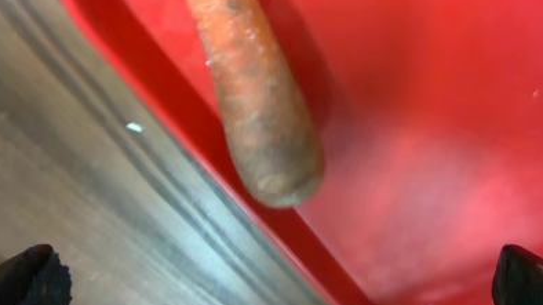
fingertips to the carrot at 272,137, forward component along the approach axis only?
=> 6.8 cm
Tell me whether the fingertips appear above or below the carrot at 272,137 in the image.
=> below
